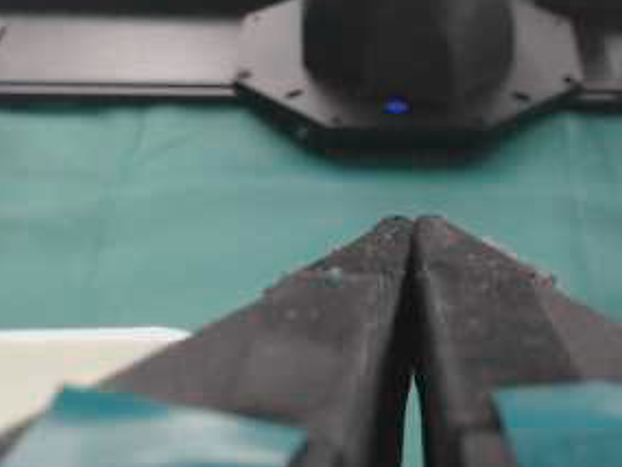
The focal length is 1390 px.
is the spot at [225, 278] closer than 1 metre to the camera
Yep.
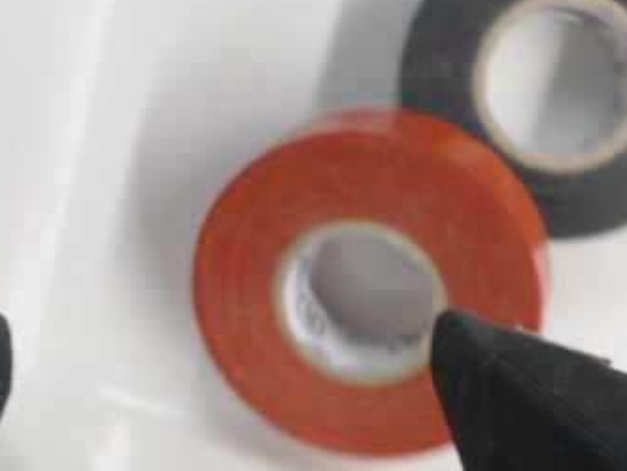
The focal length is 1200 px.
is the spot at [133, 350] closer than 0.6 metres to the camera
Yep.
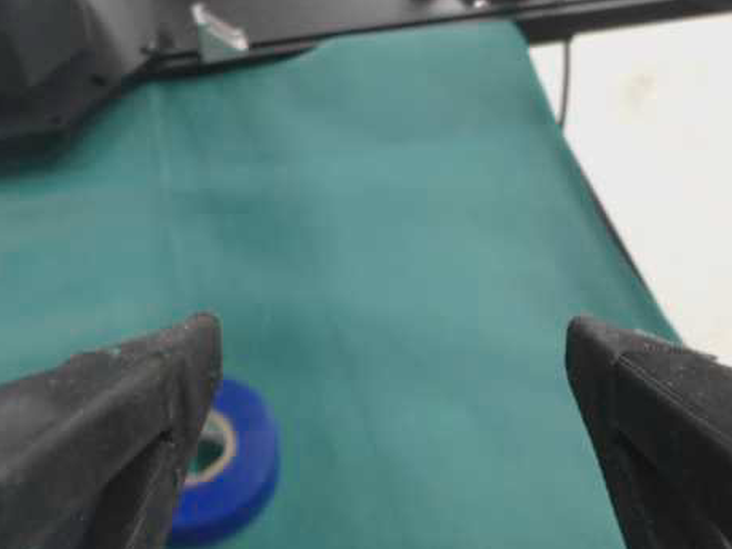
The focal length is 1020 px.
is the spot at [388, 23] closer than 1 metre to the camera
Yep.
